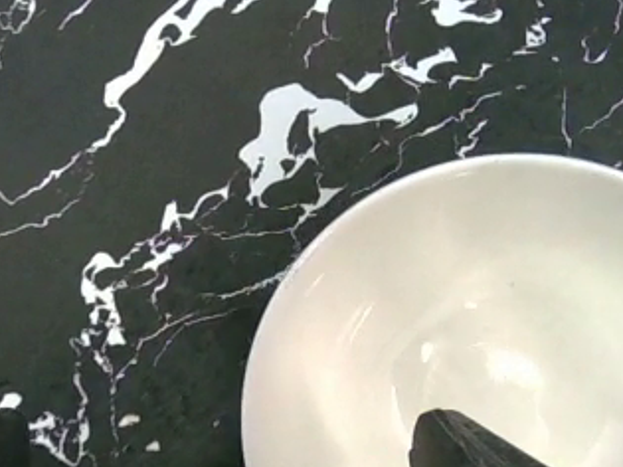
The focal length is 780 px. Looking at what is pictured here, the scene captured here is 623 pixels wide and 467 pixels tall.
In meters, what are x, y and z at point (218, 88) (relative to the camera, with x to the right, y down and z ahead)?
(-0.030, -0.046, 0.258)

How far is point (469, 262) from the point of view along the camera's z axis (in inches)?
7.24

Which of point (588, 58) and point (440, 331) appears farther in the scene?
point (588, 58)

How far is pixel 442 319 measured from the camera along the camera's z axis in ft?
0.652

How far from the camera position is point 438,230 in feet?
0.587

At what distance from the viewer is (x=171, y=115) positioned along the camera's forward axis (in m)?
0.259

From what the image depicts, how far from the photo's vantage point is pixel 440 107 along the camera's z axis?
0.246m

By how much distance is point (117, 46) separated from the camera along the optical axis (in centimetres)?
26.6

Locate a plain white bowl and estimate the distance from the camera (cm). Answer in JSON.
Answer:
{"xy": [519, 367], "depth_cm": 20.0}

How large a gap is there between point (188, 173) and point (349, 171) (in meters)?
0.052

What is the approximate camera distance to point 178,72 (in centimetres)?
26.1

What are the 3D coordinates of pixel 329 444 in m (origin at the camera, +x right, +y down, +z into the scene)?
(0.004, 0.048, 0.174)

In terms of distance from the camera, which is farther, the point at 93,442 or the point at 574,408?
the point at 93,442

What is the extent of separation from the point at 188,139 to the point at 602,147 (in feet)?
0.414

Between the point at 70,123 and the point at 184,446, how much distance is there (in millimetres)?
115

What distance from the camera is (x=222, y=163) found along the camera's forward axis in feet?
0.833

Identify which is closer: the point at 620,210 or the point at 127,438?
the point at 620,210

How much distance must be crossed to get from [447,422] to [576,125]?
134mm
